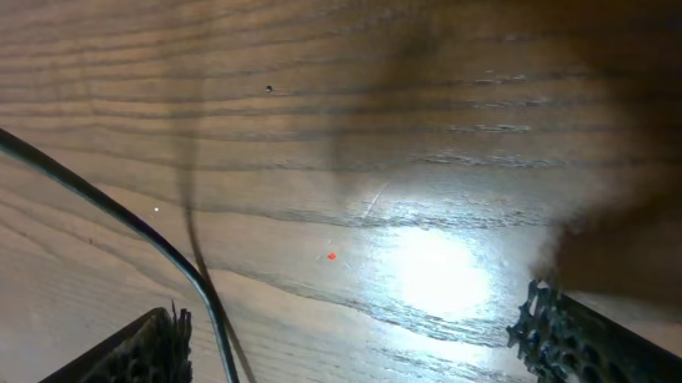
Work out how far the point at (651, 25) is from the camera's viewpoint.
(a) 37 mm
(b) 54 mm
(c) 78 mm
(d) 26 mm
c
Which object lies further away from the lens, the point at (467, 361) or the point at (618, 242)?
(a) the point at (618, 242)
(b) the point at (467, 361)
b
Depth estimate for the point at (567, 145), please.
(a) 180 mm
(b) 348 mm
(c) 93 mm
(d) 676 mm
c
